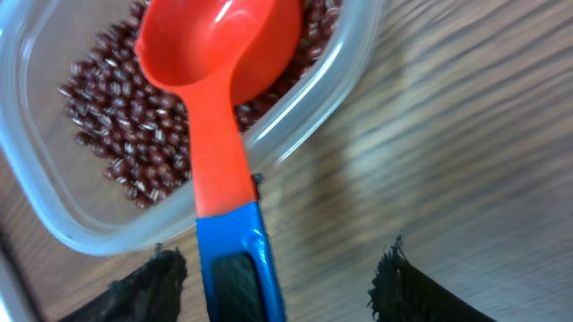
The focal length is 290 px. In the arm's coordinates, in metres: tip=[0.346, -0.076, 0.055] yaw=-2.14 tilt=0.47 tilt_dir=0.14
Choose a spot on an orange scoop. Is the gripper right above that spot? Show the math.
Orange scoop: pixel (216, 46)
Where the gripper would land: (283, 266)
Offset right in the image ~ -0.043 m
Offset up in the image ~ 0.083 m
Image right, in the arm's axes = (cos(yaw), sin(yaw)) = (cos(-2.14), sin(-2.14)) = (-0.539, -0.842)
Image up, in the arm's axes = (-sin(yaw), cos(yaw)) = (0.842, -0.539)
Move = offset right * image right + offset up * image up = -0.043 * (-0.539, -0.842) + 0.083 * (0.842, -0.539) = (0.093, -0.009) m
New position = tip + move = (0.346, -0.076) + (0.093, -0.009) = (0.439, -0.085) m
Distance to move = sqrt(0.093**2 + (-0.009)**2) = 0.093 m
Lined up (within 0.02 m)? 0.093 >= 0.02, so no
